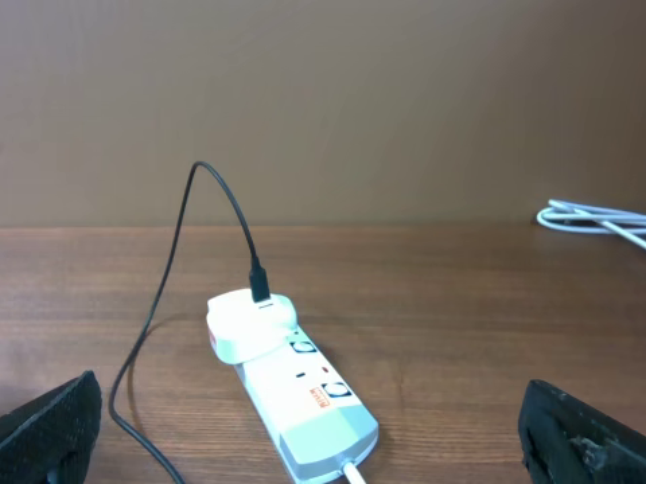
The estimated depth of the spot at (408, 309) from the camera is 44.5 cm.
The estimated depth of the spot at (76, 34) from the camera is 53.3 cm.
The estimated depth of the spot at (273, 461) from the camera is 28.8 cm.
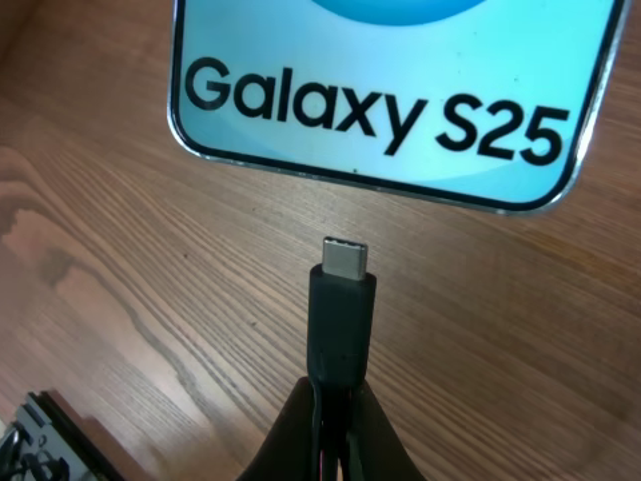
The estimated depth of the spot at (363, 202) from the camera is 37.1 cm.
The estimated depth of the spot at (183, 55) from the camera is 7.3 cm.
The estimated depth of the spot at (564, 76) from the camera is 6.0 cm.
